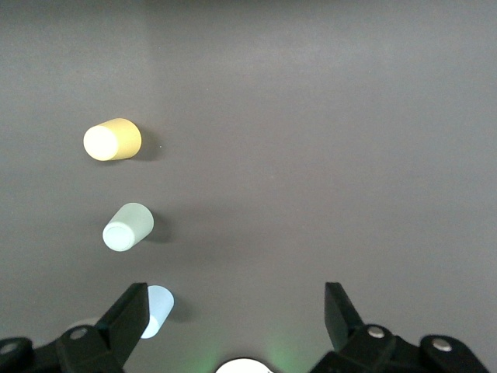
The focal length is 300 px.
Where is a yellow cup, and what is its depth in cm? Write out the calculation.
Position in the image: (114, 140)
Edges: (83, 143), (141, 136)
Apparent size = sqrt((141 - 83)**2 + (143 - 136)**2) = 58 px
Actual size ~ 10.2 cm
Depth = focal length * actual size / apparent size = 300 * 10.2 / 58 = 52.8 cm
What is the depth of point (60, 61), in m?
0.528
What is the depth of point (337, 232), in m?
0.621
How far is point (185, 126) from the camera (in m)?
0.561
